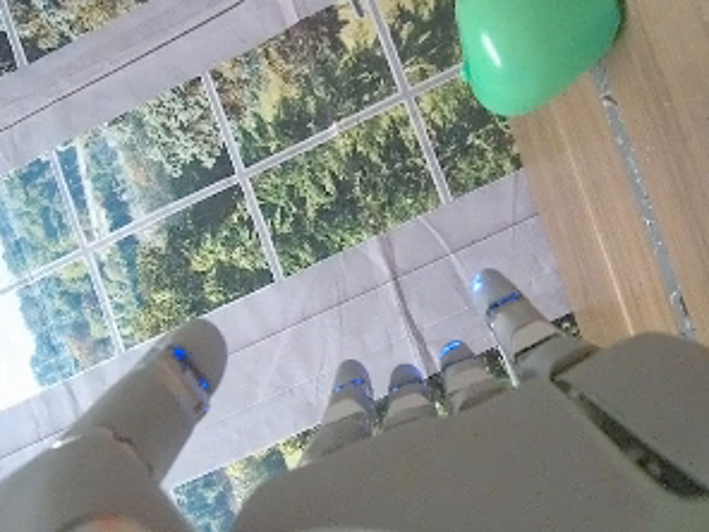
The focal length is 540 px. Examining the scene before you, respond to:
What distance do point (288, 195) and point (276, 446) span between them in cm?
25.0

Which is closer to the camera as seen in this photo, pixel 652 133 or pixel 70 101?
pixel 652 133

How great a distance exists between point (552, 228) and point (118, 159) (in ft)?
1.560

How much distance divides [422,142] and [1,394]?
54.0 cm

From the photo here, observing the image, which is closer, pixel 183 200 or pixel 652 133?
pixel 652 133

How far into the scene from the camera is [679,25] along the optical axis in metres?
0.207

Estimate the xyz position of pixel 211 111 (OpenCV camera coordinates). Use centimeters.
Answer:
(-15.6, -15.6, 60.9)

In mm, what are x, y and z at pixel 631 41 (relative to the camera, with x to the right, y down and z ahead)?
(129, -96, 248)

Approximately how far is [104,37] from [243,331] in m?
0.348

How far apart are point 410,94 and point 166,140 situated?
0.274m

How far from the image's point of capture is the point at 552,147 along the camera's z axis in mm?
430

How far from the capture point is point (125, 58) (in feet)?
2.062

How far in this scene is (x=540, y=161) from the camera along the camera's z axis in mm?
480

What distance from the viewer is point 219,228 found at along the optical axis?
601mm

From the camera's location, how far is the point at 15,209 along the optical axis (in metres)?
0.640

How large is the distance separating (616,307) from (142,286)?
484 mm

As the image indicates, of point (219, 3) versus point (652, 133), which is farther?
point (219, 3)

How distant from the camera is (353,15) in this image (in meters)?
0.587

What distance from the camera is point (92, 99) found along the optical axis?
63.3 centimetres

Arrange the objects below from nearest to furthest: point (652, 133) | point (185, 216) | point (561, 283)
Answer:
point (652, 133) → point (561, 283) → point (185, 216)

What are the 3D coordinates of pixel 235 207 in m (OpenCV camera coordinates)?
(-0.128, -0.058, 0.599)

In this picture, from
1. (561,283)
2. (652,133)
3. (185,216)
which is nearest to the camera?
(652,133)

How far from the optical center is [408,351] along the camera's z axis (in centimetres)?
56.1
